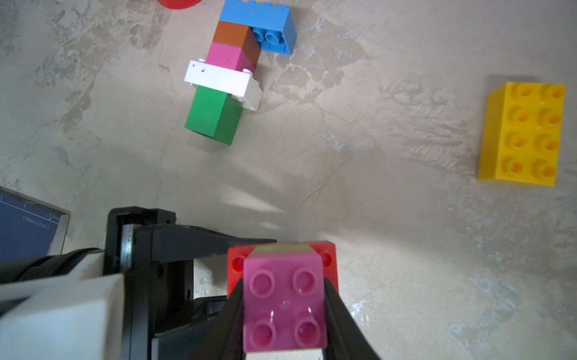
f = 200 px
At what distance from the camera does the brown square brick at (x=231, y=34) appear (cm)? about 18.1cm
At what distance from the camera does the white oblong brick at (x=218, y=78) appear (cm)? about 18.1cm
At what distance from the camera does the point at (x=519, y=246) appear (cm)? about 14.9cm
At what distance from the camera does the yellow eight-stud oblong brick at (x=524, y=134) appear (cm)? about 13.6cm
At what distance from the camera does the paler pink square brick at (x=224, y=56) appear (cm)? about 18.1cm
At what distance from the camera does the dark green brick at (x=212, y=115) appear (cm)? about 18.0cm
